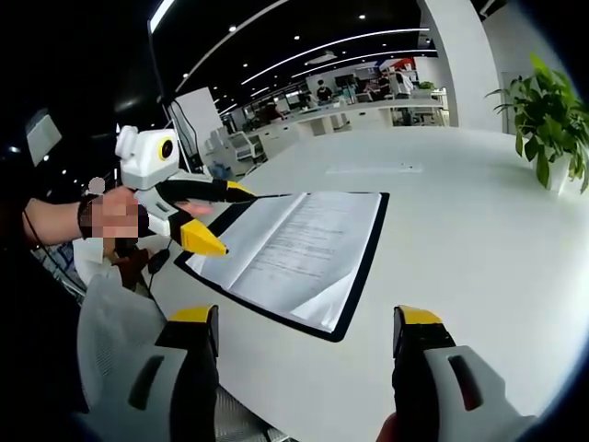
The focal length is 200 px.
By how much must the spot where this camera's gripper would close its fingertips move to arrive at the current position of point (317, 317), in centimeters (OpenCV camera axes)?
(1.4, 4.5, 8.1)

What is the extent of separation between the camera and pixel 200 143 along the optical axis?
3.69m

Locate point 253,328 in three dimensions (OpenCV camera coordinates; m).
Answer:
(-0.066, 0.140, 0.232)

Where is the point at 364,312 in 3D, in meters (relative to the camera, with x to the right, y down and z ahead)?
(0.074, 0.104, 0.205)

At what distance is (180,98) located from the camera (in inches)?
125.52

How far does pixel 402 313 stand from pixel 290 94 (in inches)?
240.63

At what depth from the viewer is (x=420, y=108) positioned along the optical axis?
9.590ft

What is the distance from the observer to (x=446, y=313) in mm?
159

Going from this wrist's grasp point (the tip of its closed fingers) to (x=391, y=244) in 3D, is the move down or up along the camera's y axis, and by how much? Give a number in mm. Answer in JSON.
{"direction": "up", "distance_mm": 32}

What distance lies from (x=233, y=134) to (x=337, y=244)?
3.56 meters

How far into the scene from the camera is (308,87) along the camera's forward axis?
4756 millimetres

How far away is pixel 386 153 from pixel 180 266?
2.308 feet

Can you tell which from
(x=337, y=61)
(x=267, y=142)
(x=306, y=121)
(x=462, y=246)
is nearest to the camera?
(x=462, y=246)

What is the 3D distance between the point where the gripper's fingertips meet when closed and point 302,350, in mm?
105

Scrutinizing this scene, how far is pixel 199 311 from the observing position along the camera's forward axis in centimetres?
8.7

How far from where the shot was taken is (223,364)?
0.631 ft

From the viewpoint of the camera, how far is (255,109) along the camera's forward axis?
15.824 ft

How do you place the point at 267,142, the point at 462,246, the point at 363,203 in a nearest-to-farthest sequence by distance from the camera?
the point at 462,246, the point at 363,203, the point at 267,142

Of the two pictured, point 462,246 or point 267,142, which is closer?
point 462,246

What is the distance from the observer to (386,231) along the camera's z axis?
0.30 meters

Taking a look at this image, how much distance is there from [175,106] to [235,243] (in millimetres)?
4782

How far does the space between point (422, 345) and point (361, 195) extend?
0.37 metres

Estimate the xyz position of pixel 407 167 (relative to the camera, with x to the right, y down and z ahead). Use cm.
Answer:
(28.5, -15.7, 45.8)

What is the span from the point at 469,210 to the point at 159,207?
0.47 m

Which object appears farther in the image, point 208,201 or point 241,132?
point 241,132

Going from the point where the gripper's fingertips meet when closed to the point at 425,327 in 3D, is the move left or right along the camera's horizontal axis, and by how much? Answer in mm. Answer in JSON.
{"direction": "right", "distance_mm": 52}

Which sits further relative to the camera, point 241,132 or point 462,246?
point 241,132
